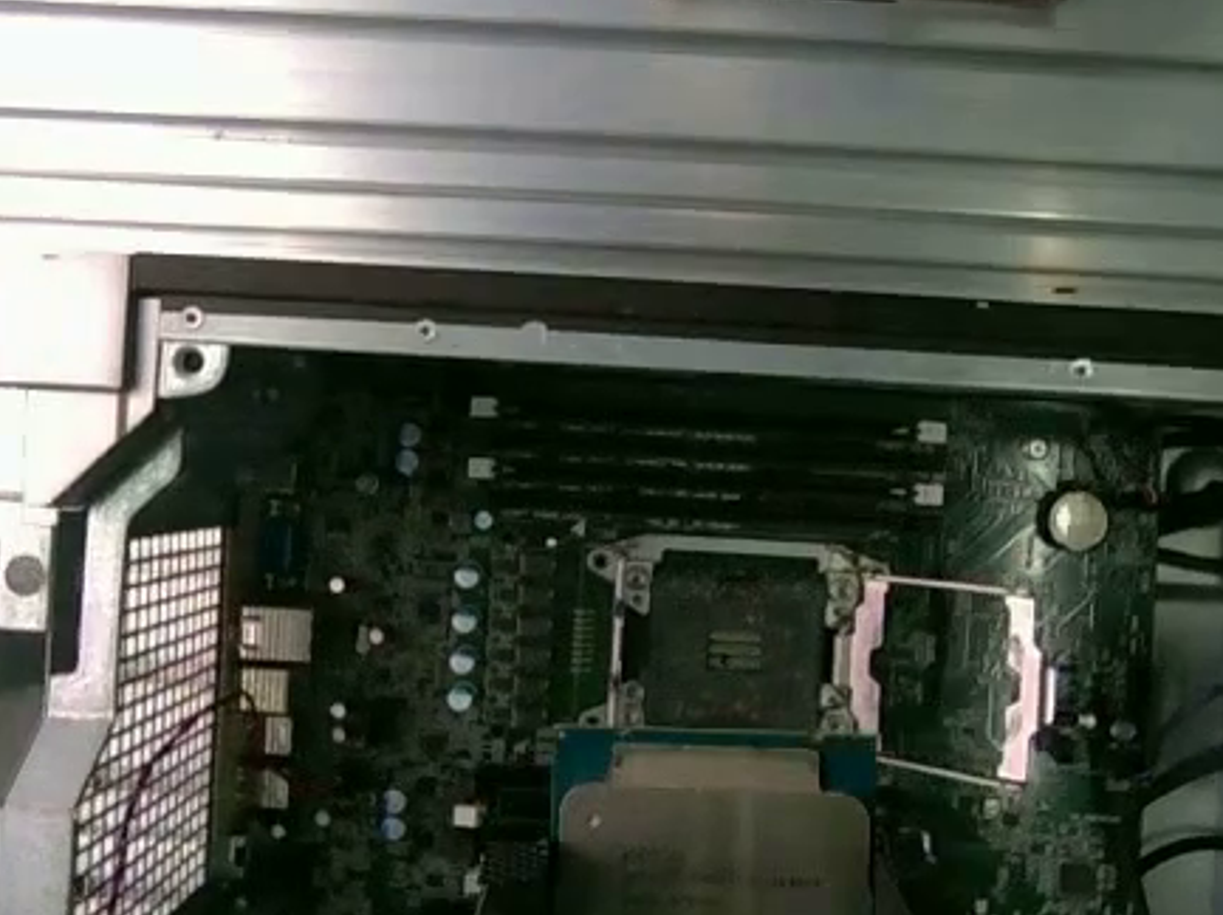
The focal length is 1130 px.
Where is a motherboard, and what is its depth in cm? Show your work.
Position in the image: (526, 554)
Edge pixels: (285, 673), (1149, 695)
Apparent span = √((1149 - 285)² + (695 - 673)²) = 864 px
Actual span ≈ 29.0 cm
Distance = focal length × actual span / apparent span = 1130 × 29.0 / 864 = 37.9 cm
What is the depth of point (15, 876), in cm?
23.3
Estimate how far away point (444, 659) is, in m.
0.38
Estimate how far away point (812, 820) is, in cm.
15.1
